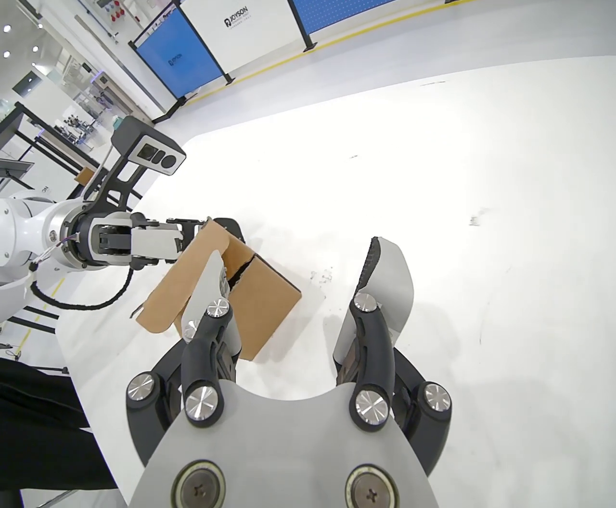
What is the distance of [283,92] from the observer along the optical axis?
2.199 meters

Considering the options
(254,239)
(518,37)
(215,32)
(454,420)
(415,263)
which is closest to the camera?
(454,420)

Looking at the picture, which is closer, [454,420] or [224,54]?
[454,420]

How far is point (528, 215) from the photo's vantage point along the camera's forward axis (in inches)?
6.36

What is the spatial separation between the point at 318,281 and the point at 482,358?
136 mm

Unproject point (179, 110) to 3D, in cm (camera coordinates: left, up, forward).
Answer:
(194.4, 229.2, 374.6)

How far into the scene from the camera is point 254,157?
412 millimetres

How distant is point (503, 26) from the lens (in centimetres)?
125.4

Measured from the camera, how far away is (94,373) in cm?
33.6

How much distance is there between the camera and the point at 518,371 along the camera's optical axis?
12.5 centimetres

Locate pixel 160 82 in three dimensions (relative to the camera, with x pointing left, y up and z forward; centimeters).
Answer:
(210.7, 259.4, 346.5)

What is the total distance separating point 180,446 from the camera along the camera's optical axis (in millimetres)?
50

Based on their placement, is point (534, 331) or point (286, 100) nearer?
point (534, 331)

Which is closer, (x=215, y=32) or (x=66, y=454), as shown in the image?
(x=66, y=454)

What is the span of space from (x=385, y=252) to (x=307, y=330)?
0.140 metres

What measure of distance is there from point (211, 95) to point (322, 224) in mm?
3986

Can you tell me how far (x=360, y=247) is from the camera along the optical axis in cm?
22.1

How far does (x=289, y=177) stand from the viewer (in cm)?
33.2

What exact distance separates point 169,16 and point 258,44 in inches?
44.42

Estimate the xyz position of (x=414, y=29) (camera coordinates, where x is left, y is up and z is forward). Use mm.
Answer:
(-953, 1761, 1689)

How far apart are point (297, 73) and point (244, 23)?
105.0 centimetres

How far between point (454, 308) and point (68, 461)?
90.2 centimetres

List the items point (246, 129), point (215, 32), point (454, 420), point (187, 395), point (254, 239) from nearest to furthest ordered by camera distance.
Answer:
1. point (187, 395)
2. point (454, 420)
3. point (254, 239)
4. point (246, 129)
5. point (215, 32)
